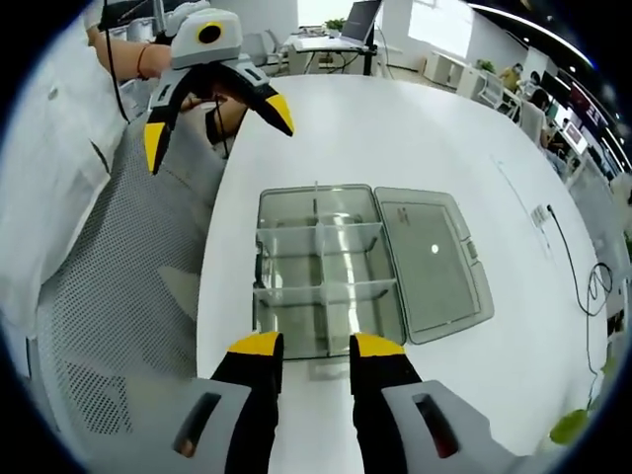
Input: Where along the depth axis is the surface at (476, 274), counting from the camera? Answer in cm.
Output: Maybe 18.1 cm.
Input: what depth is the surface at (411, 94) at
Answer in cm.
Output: 49.3 cm, roughly.
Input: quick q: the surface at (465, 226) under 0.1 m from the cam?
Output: No
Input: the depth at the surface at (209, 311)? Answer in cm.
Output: 19.4 cm, roughly.
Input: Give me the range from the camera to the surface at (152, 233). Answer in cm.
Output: 18.9 cm or so.
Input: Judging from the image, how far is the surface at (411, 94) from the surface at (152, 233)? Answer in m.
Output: Approximately 0.739 m.
